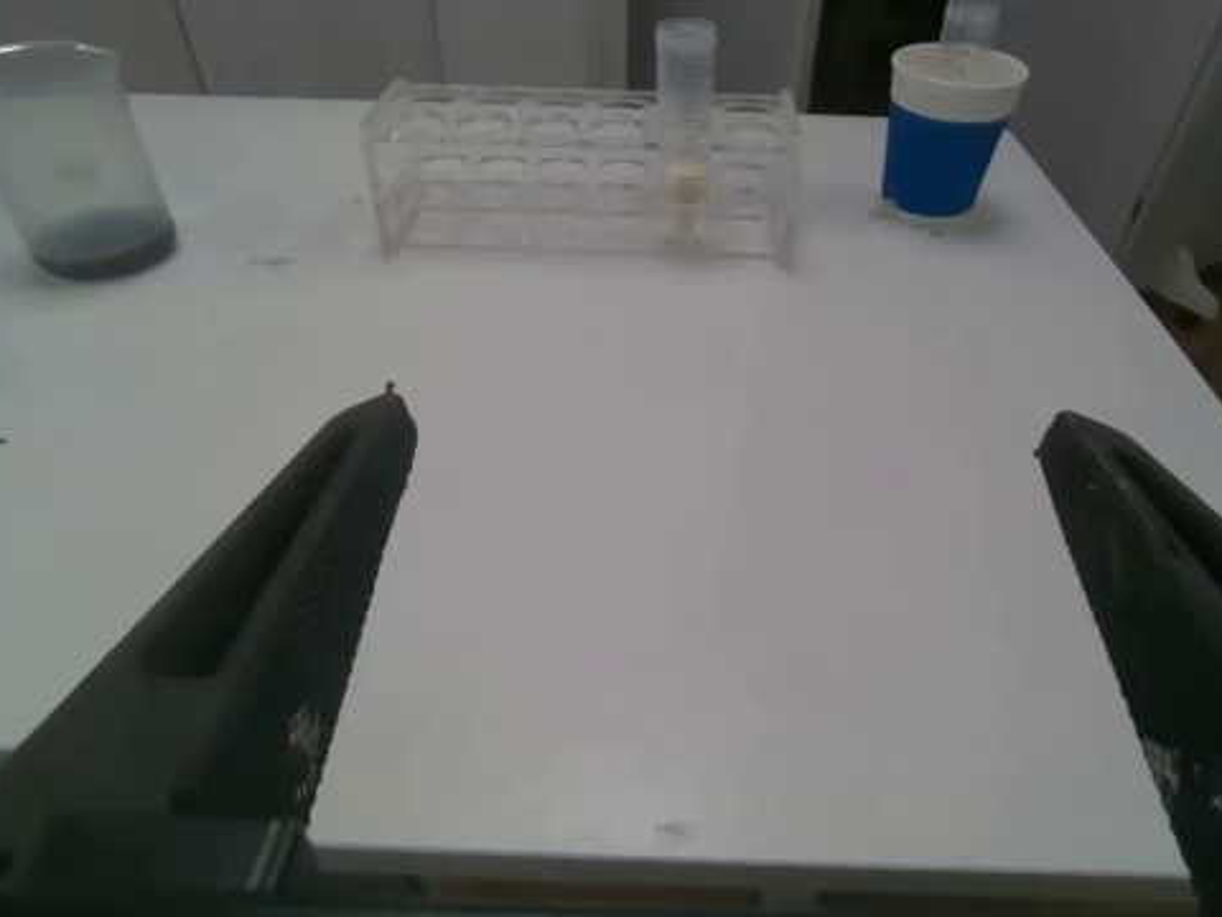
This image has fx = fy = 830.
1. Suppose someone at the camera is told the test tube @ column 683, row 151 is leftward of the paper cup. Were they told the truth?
yes
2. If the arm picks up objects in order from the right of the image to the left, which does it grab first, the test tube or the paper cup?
the paper cup
